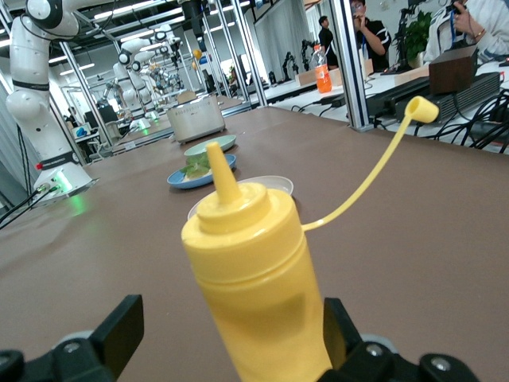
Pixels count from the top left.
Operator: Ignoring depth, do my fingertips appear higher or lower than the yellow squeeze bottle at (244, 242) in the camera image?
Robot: Lower.
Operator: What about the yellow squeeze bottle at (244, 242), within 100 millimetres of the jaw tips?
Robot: Yep.
